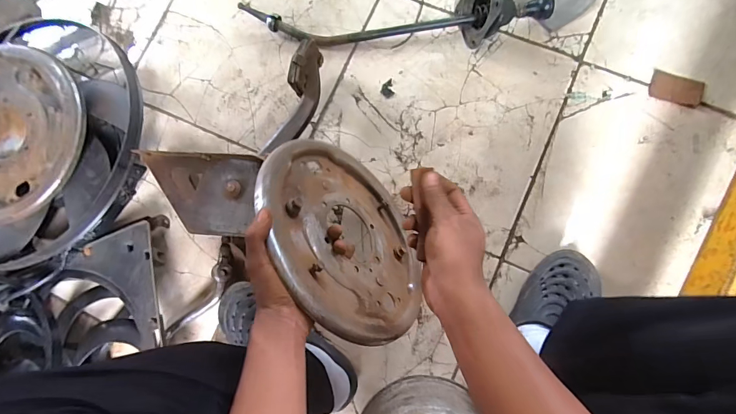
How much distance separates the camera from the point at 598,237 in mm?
616

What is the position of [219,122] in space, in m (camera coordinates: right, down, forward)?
(-0.282, -0.159, 0.686)

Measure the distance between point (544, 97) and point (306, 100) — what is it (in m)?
0.422

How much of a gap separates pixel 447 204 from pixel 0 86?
75.9 centimetres

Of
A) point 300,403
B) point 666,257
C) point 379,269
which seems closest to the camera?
point 300,403

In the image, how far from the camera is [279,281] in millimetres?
383

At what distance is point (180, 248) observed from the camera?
26.07 inches

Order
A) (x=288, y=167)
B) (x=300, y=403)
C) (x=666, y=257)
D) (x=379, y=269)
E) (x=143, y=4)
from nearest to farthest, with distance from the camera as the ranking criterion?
(x=300, y=403)
(x=288, y=167)
(x=379, y=269)
(x=666, y=257)
(x=143, y=4)

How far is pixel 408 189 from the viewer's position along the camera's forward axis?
0.405 m

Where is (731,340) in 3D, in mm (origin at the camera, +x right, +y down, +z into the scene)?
(288, 106, 287)

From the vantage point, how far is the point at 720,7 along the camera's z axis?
2.088 ft

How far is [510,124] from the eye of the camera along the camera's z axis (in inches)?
25.60

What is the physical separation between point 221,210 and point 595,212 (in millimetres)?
632

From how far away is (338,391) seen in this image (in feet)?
1.782

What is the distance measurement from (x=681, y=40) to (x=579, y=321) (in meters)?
0.552

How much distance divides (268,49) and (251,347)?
55.9 cm

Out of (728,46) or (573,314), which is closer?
(573,314)

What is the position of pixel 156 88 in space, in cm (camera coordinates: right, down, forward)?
(-40.9, -22.9, 70.0)

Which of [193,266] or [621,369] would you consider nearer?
[621,369]

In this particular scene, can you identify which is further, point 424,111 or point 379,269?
point 424,111

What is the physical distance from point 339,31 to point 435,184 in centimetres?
45.1

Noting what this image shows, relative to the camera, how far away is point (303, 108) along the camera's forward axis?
1.999 feet

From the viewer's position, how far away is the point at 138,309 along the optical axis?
22.85 inches
